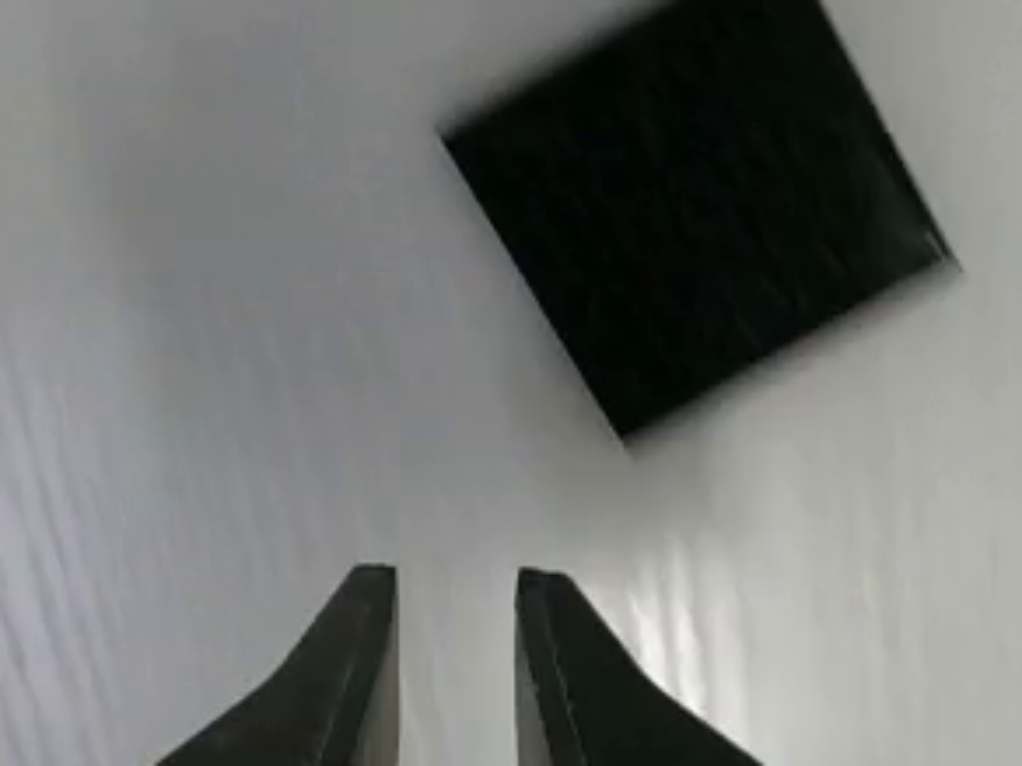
Question: How wide must the gripper open to fit around the black square @ (701, 194)? Answer in m. Tell me briefly.
Answer: Around 0.047 m across.

Question: the depth at the black square @ (701, 194)? Answer in m. Answer in a sentence.
Answer: I'd estimate 0.170 m.

